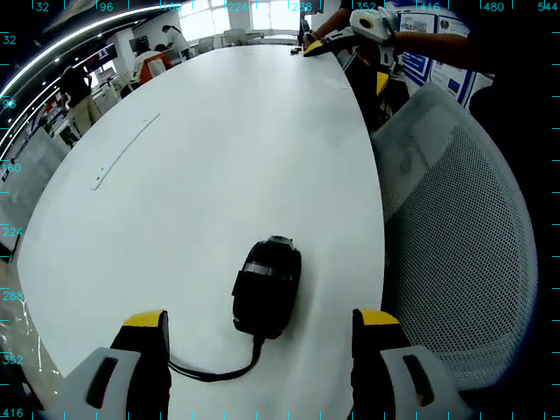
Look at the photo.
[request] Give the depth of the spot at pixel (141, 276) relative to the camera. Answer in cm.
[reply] The depth is 20.3cm.
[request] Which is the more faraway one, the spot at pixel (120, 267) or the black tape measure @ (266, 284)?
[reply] Probably the spot at pixel (120, 267).
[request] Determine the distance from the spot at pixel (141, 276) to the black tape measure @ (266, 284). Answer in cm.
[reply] That's roughly 19.6cm.
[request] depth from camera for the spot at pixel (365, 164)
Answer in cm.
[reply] 28.7cm.
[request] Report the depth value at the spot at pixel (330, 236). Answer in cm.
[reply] It's roughly 22.6cm from the lens.
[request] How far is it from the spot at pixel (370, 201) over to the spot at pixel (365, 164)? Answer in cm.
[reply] About 8.3cm.
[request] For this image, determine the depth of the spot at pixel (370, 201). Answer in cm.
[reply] The depth is 24.9cm.
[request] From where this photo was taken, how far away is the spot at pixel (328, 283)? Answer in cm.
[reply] Roughly 19.9cm.
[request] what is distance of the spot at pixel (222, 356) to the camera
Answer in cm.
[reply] I'd say 16.2cm.
